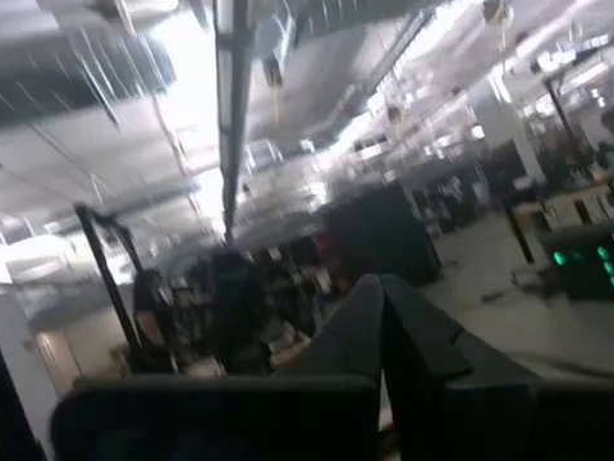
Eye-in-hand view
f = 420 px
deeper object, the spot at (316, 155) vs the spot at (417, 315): spot at (316, 155)
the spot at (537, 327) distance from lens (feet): 11
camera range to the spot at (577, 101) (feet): 13
